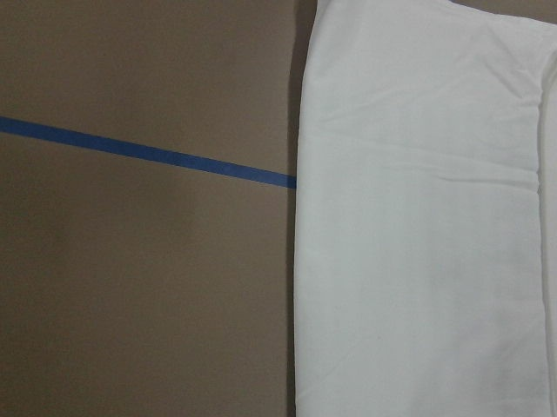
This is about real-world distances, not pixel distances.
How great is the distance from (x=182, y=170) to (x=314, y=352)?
16.4 centimetres

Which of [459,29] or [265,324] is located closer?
[265,324]

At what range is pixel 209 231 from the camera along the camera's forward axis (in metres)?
0.289

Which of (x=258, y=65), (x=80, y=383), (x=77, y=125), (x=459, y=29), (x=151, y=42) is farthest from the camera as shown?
(x=459, y=29)

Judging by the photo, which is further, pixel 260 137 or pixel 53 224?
pixel 260 137

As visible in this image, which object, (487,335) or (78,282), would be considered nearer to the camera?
(78,282)

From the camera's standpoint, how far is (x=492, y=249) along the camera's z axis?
1.167 feet

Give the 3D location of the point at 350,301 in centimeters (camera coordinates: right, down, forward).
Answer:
(5.5, 7.0, 31.3)

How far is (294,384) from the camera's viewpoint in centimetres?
29.2

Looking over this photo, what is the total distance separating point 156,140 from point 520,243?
32.4 cm

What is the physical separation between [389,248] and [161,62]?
22.6cm

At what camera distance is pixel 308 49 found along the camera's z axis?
32.7 centimetres

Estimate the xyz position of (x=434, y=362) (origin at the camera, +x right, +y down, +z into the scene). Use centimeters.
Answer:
(12.5, 12.2, 32.4)

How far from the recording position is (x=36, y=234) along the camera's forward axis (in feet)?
0.845

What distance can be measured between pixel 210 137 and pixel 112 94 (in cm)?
7.3

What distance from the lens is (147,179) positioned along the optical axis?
28.2 centimetres

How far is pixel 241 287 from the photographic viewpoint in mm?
290

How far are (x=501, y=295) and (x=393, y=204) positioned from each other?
0.420 ft

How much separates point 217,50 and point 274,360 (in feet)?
0.771

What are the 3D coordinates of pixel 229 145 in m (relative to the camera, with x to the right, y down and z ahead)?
(-0.037, -0.049, 0.302)

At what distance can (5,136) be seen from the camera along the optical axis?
260 mm

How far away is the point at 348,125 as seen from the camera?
331 mm

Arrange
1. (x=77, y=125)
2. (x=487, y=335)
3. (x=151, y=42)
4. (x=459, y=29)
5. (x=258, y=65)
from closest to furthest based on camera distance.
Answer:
1. (x=77, y=125)
2. (x=151, y=42)
3. (x=258, y=65)
4. (x=487, y=335)
5. (x=459, y=29)
